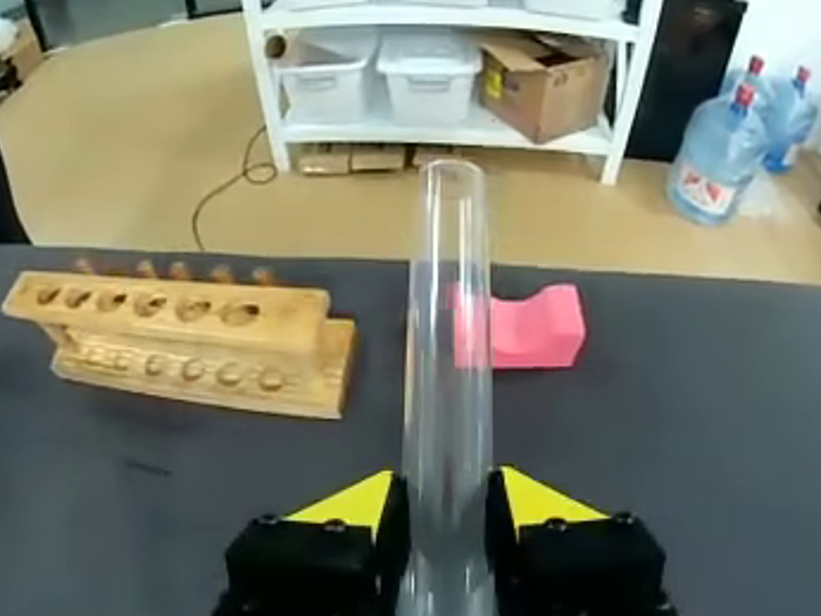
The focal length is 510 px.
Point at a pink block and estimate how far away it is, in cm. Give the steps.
Position in the image: (524, 327)
Opposite edges: (539, 291), (539, 369)
Size in pixels = 369 - 291 = 78 px
Actual size ≈ 5.1 cm
Depth = focal length · actual size / size in pixels = 510 · 5.1 / 78 = 33.3 cm
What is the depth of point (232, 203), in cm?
155.8
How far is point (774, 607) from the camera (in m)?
0.225
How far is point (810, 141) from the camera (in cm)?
196.7
